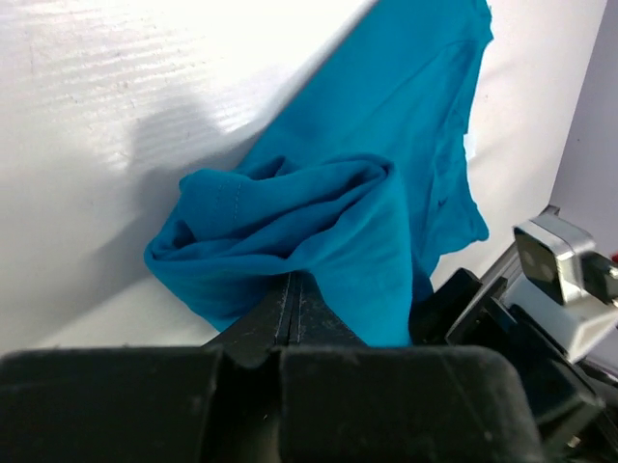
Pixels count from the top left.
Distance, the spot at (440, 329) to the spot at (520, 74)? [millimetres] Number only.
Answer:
243
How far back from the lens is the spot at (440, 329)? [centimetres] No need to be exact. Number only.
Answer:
26
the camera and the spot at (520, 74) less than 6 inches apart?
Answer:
No.
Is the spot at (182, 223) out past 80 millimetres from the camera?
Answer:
Yes.
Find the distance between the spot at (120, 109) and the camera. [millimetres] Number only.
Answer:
120
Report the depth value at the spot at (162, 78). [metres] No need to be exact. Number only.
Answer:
0.13
